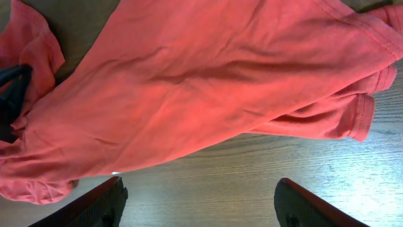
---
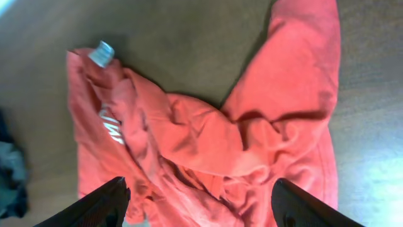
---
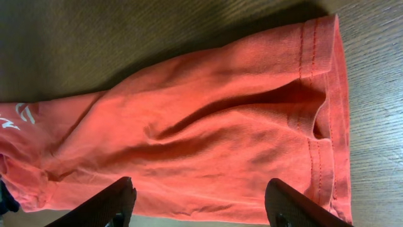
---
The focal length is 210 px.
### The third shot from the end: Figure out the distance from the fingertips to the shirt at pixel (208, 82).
7.0 inches.

